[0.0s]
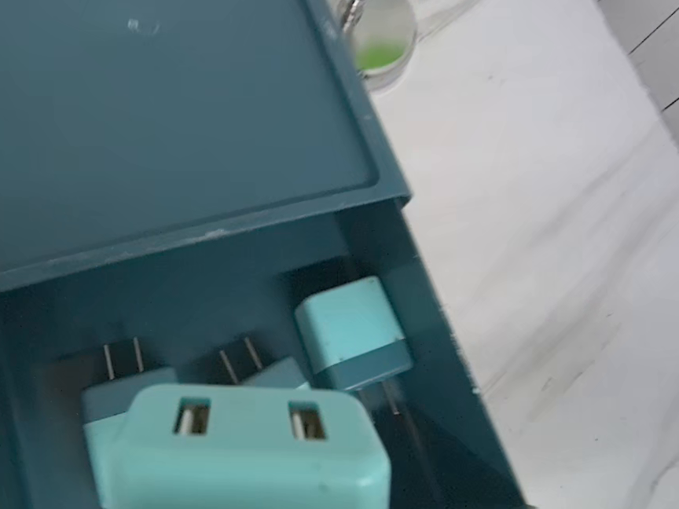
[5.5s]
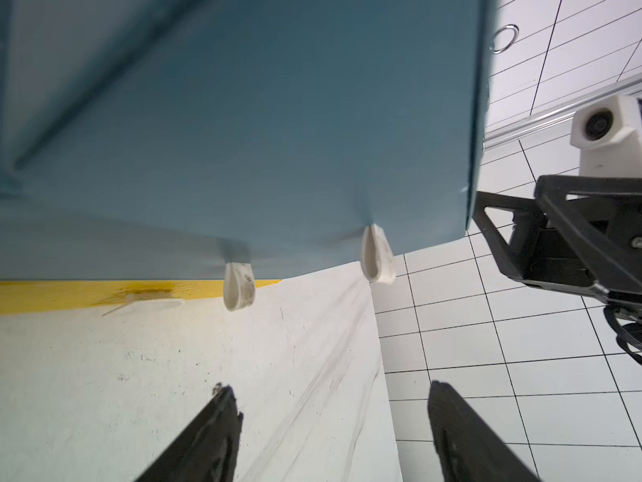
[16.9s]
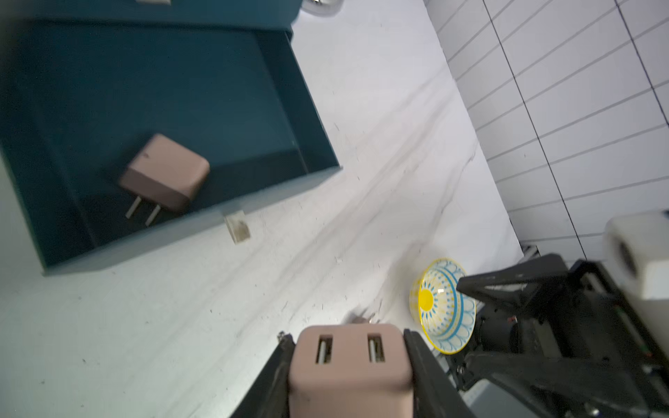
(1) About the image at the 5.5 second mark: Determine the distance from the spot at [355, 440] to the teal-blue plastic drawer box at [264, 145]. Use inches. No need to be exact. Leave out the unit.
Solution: 21
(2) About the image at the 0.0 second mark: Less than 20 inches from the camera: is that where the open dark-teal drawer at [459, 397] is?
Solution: yes
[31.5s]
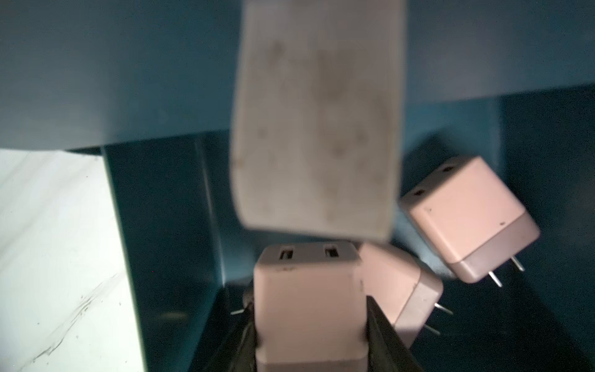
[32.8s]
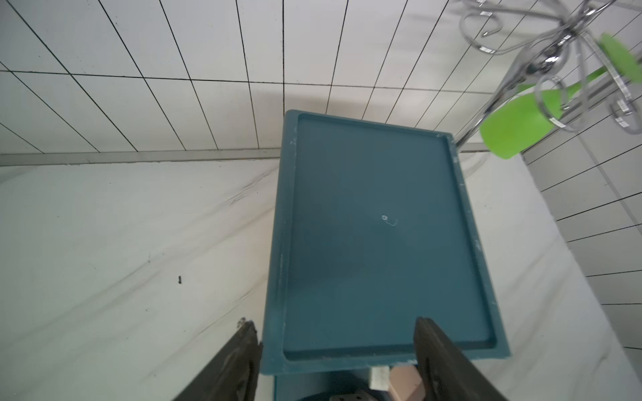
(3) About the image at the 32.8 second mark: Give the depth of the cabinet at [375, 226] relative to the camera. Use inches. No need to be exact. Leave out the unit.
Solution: 8
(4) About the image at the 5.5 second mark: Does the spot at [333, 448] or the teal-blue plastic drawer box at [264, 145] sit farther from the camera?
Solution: spot at [333, 448]
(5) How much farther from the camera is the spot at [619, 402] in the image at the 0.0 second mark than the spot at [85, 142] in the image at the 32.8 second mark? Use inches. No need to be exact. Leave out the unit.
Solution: 5
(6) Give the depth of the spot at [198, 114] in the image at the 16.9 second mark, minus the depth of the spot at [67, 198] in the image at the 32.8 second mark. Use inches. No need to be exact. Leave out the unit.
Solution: -5
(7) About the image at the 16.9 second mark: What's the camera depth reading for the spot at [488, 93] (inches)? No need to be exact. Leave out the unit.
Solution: 23
